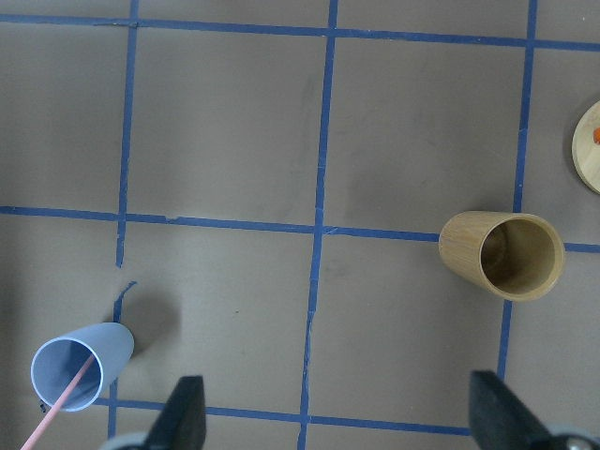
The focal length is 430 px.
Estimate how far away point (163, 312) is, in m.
0.547
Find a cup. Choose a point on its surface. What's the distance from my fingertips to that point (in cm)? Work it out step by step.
Where the fingertips would meet: at (334, 385), depth ~ 16.0 cm
Cup: at (509, 253), depth ~ 49.9 cm
Forward = object depth - fingertip depth = 49.9 - 16.0 = 33.9 cm
Right of the fingertips ~ 22.4 cm
Down from the fingertips ~ -2.4 cm
Distance = sqrt(forward**2 + right**2 + down**2) = sqrt(33.9**2 + 22.4**2 + (-2.4)**2) = 40.7 cm
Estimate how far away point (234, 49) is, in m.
0.525
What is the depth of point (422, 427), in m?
0.541
